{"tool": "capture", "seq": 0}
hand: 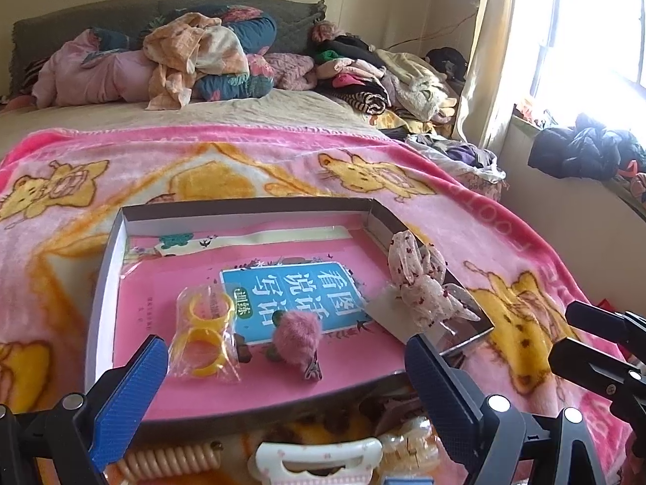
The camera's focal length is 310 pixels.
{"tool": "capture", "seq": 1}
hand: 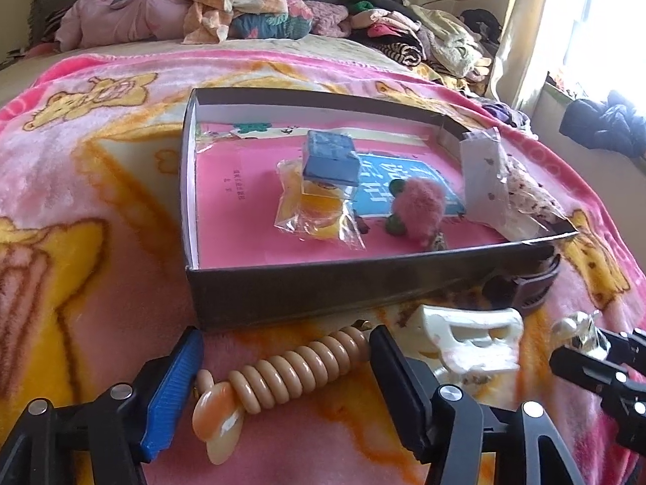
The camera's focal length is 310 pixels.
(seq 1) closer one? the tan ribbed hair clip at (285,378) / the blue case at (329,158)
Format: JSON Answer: {"value": "tan ribbed hair clip"}
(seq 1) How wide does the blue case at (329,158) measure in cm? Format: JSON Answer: {"value_cm": 3.1}
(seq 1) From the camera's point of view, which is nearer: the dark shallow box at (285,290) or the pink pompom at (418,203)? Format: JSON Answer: {"value": "dark shallow box"}
